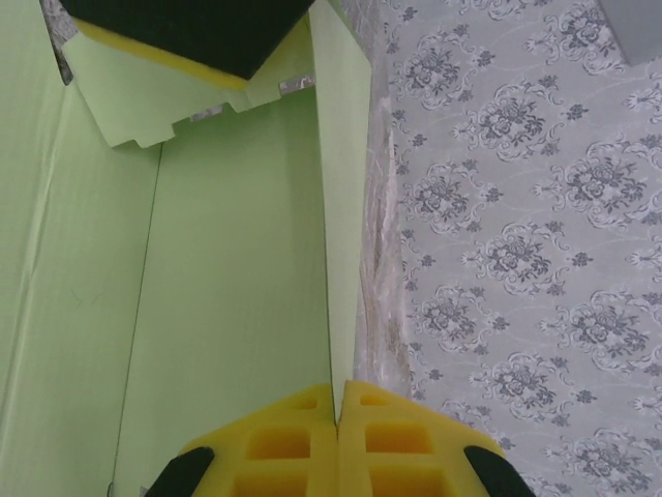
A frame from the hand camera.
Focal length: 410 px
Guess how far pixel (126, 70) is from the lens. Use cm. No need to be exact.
Approx. 14 cm.
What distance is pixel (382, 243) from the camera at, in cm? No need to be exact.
Approx. 35 cm.
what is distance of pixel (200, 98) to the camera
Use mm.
Approx. 136 mm.
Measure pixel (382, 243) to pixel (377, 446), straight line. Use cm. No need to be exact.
Approx. 28 cm.
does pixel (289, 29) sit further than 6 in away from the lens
No.
